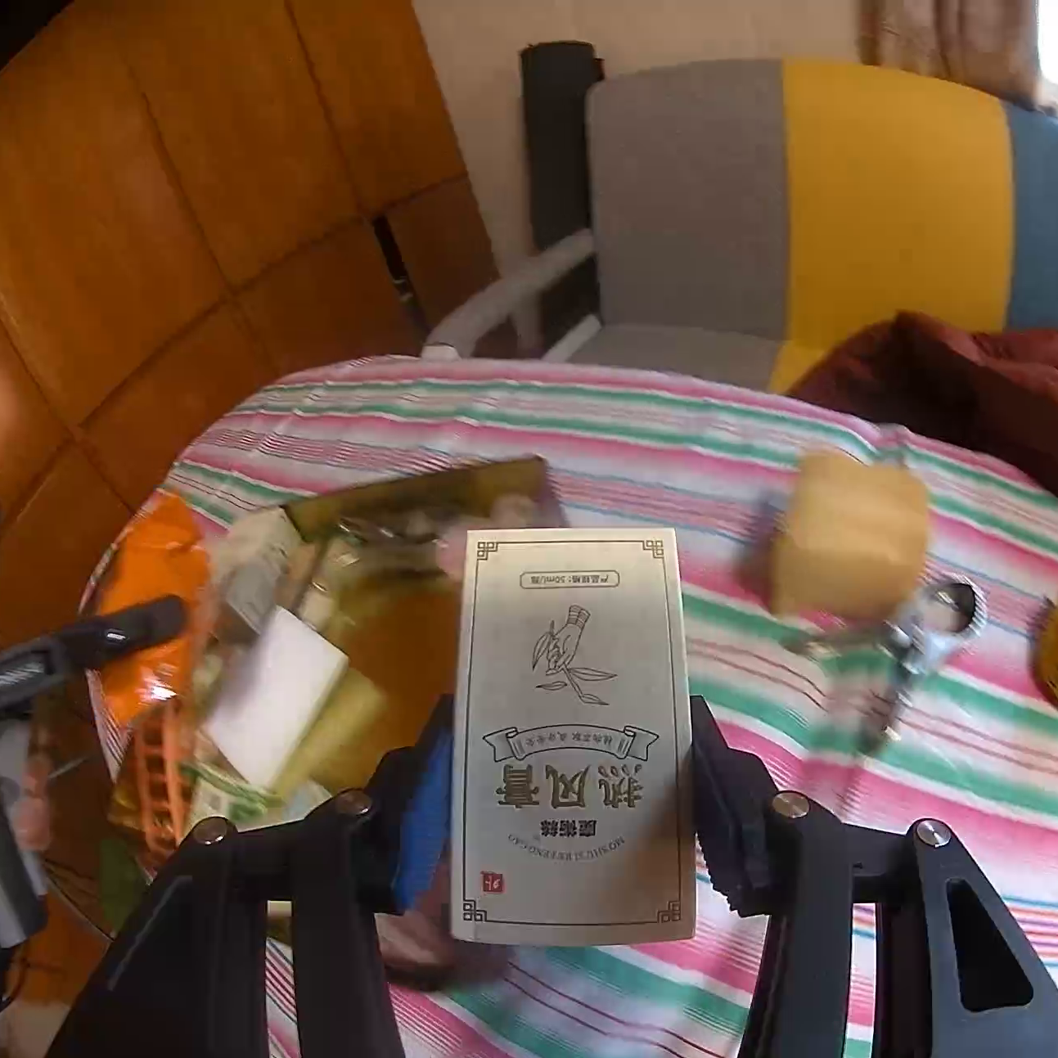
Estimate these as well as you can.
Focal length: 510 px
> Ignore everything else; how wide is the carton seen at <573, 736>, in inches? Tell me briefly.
My estimate is 2.0 inches.
